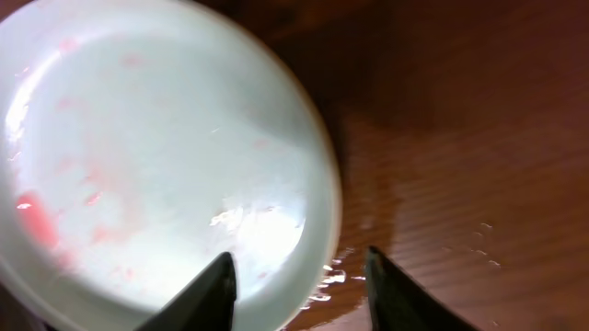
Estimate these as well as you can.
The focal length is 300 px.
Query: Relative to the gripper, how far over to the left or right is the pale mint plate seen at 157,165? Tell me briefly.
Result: Should be 0.070 m to the left.
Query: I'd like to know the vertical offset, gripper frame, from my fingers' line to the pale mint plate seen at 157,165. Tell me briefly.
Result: Approximately 0.006 m up.
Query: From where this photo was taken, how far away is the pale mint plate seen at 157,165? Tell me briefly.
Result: Looks like 0.155 m.
